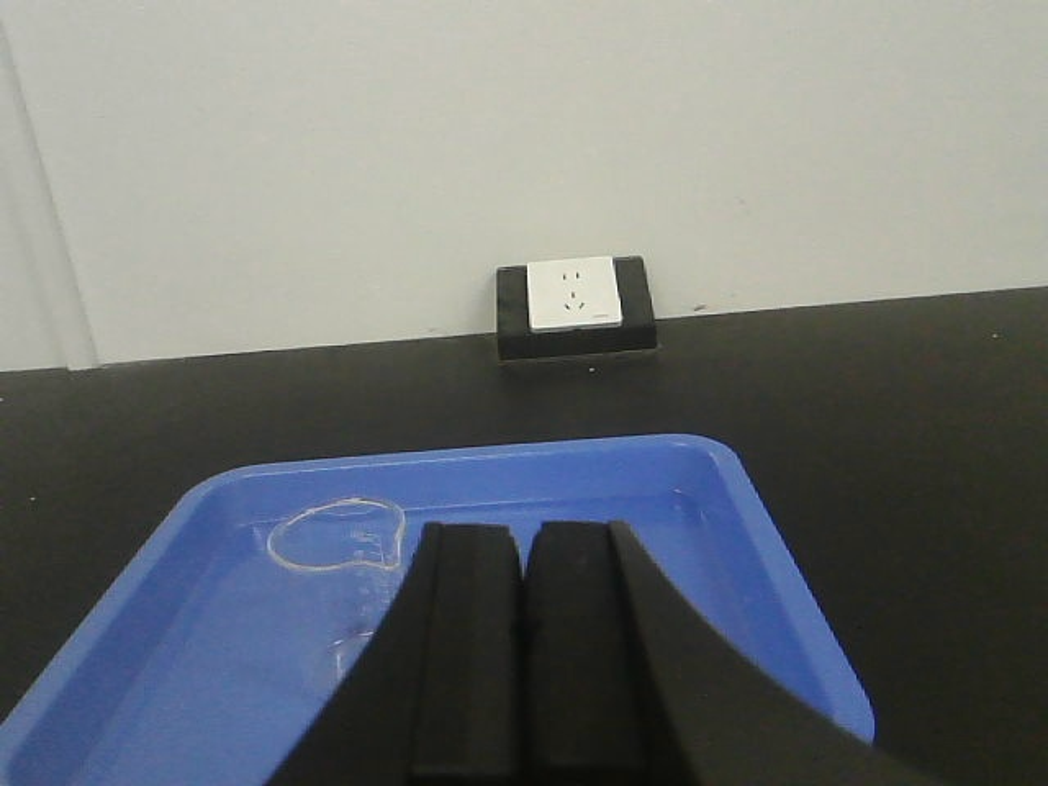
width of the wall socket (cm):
9
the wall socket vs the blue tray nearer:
blue tray
